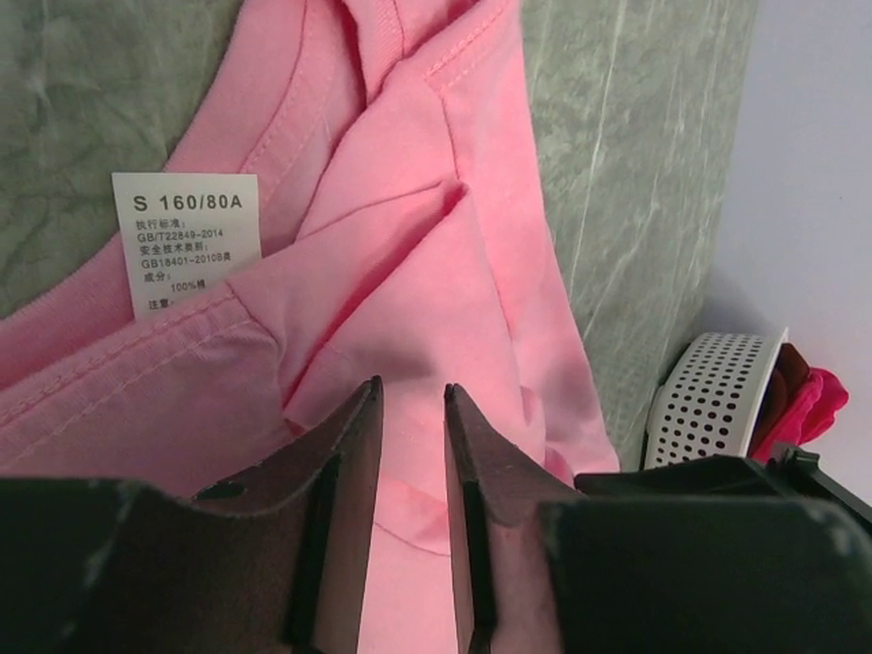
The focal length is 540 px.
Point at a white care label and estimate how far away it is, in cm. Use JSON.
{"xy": [188, 224], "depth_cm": 11.4}
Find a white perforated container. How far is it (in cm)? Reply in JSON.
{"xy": [706, 405], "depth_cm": 47.6}
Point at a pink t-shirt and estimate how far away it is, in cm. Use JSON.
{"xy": [376, 115], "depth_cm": 14.0}
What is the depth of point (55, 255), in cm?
10.0
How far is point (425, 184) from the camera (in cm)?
16.5
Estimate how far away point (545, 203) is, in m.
0.250
